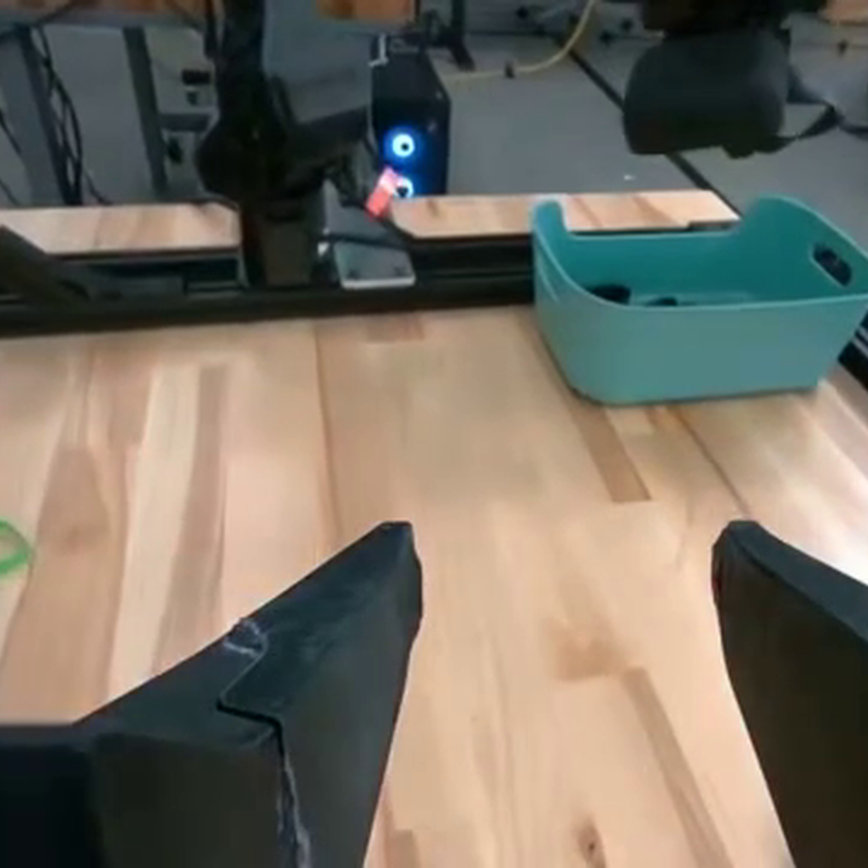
Say right or left: which way should the teal basket located at <726, 312> move to be centred horizontally in this photo? Left.
Would 60 cm of travel straight ahead put the fingertips further forward than the teal basket located at <726, 312>? Yep.
